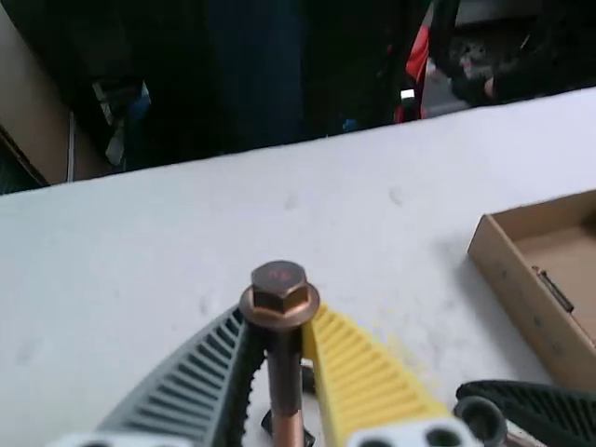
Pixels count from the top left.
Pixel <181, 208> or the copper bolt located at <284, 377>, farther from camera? Pixel <181, 208>
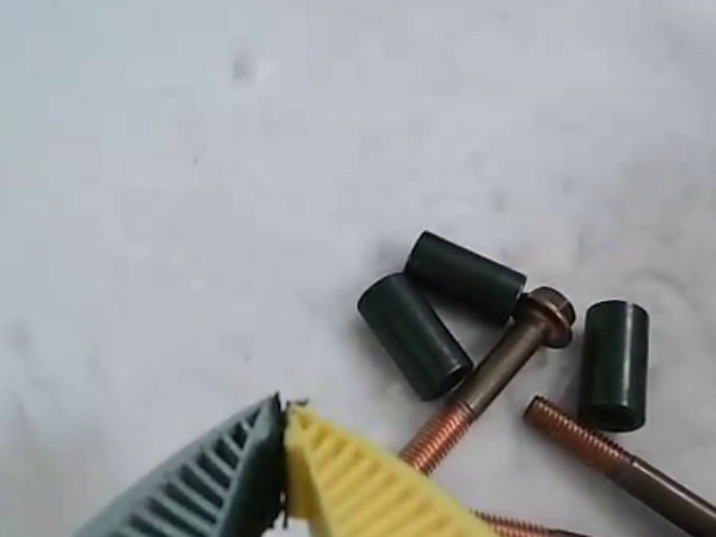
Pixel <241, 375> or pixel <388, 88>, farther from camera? Pixel <388, 88>
